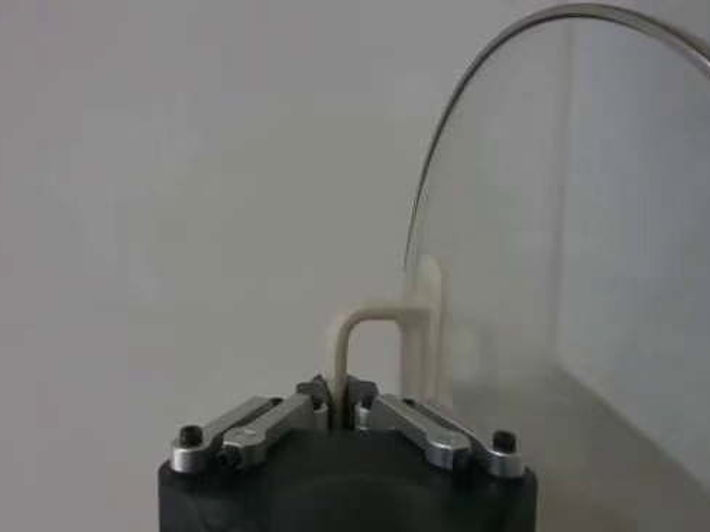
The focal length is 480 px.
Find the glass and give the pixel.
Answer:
[605, 259]

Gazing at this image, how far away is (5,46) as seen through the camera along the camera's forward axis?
1.491 feet

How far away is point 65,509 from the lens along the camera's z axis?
1.633 feet

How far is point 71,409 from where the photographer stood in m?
0.49

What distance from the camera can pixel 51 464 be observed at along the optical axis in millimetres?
494
